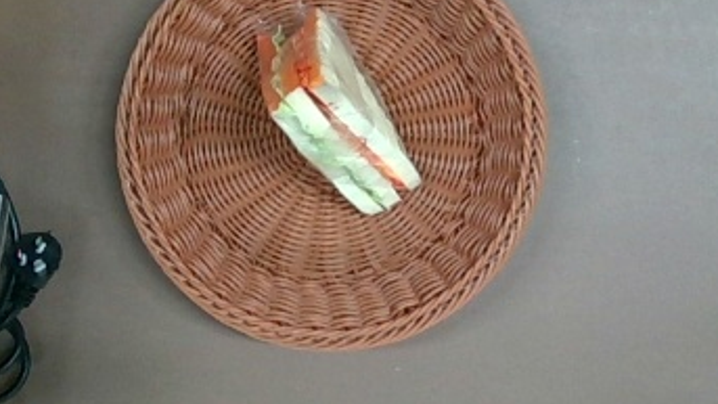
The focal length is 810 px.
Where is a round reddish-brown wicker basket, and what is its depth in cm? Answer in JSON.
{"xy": [241, 222], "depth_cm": 59.2}
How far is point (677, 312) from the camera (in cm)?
61.2
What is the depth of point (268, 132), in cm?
58.7
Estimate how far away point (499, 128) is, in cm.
57.4
